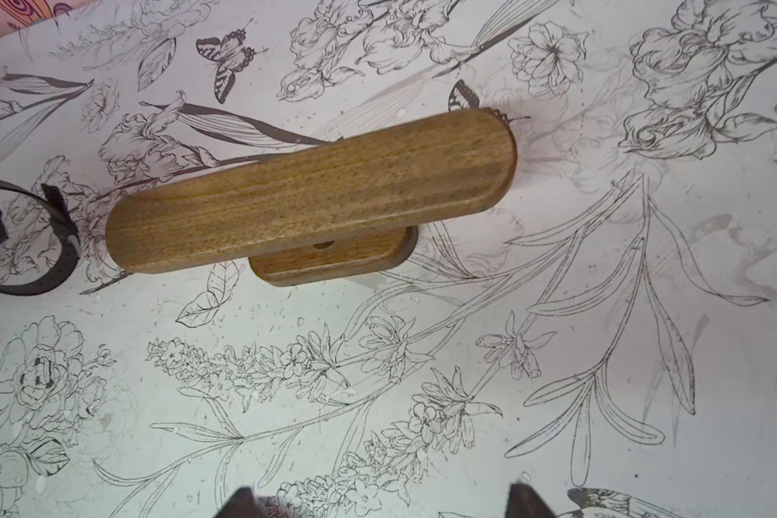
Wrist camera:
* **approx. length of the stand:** 24.3 cm
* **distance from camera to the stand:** 22.8 cm
